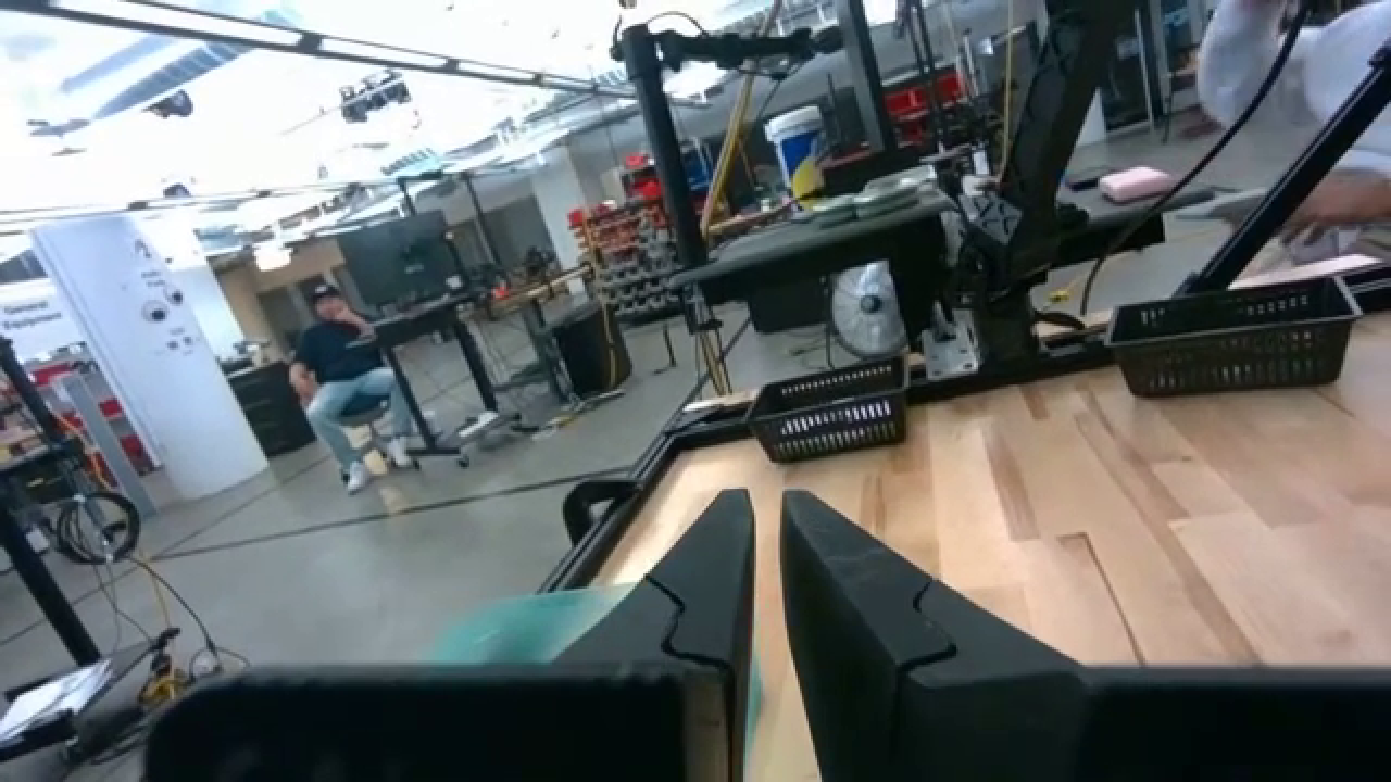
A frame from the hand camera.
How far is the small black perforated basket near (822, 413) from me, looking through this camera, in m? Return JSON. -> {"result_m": 0.635}
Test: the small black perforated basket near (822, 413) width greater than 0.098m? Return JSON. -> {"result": true}
